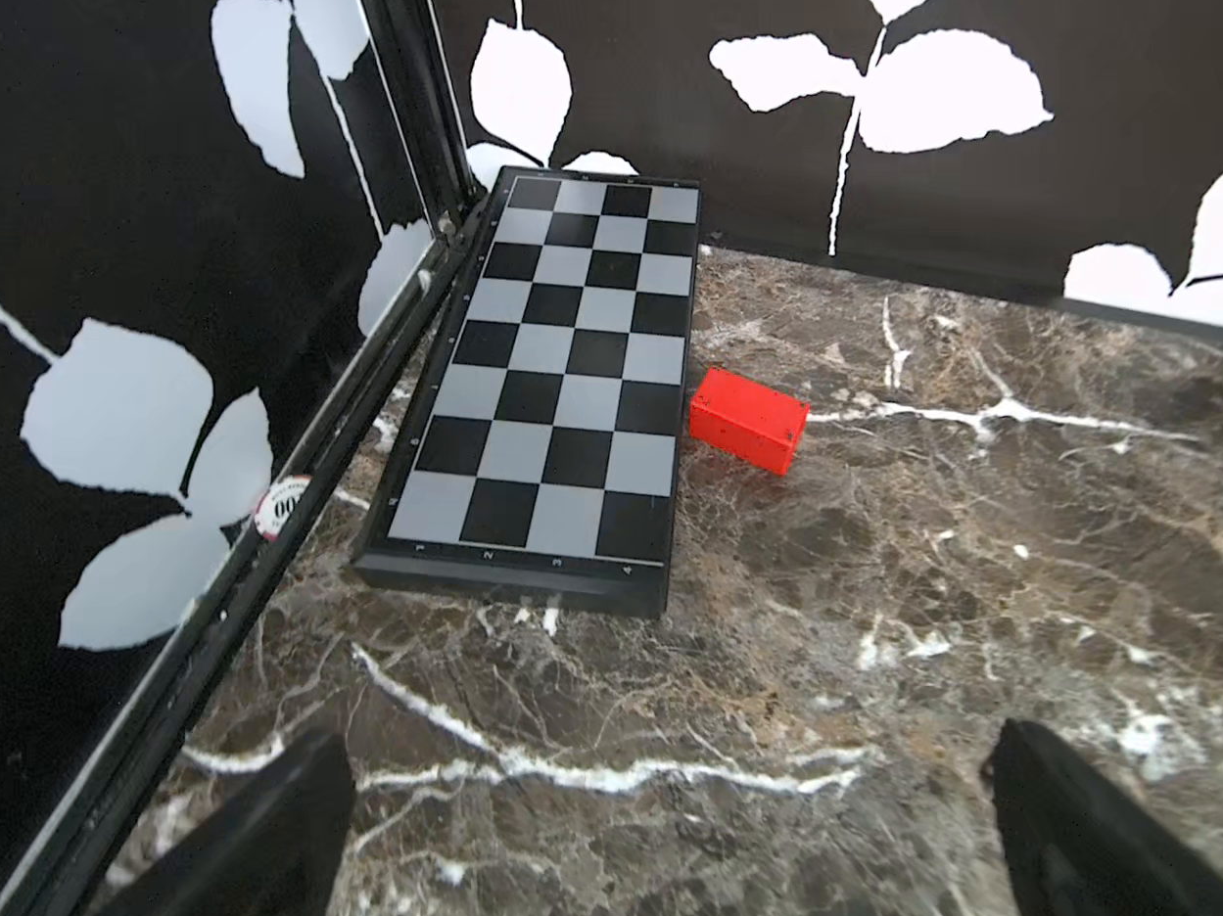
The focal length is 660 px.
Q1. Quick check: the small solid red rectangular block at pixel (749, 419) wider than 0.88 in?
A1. yes

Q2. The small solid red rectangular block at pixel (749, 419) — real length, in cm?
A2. 5.9 cm, roughly.

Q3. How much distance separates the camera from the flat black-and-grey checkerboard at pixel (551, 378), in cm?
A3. Depth: 35.6 cm.

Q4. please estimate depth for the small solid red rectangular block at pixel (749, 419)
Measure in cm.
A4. Depth: 34.3 cm.

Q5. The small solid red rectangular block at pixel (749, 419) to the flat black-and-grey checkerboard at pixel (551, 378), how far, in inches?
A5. Best guess: 4.2 in.

